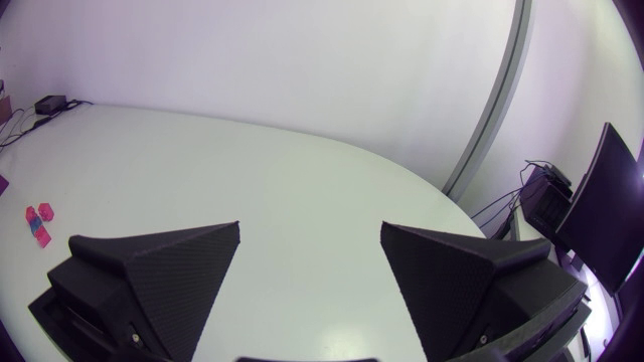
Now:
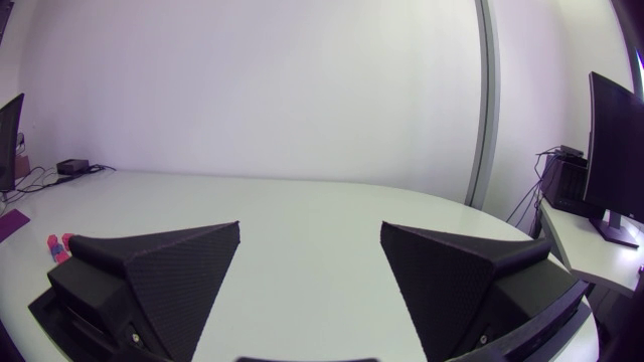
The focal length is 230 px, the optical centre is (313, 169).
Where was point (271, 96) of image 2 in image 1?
[264, 37]
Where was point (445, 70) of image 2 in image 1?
[460, 49]
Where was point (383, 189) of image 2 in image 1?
[366, 154]
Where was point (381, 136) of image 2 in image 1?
[376, 99]
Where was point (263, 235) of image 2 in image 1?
[235, 201]
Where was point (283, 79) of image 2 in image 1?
[280, 21]
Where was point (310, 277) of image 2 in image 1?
[276, 259]
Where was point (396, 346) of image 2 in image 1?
[343, 344]
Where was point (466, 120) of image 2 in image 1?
[467, 104]
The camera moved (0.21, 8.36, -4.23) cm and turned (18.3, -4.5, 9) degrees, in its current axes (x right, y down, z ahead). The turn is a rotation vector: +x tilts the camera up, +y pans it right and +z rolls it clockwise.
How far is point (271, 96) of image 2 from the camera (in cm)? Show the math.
Same point in image 1: (264, 37)
Lens distortion: too large to triangulate
Depth ~ 73.1 cm
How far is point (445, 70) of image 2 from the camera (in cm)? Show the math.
Same point in image 1: (460, 49)
Lens distortion: too large to triangulate
Depth ~ 70.9 cm
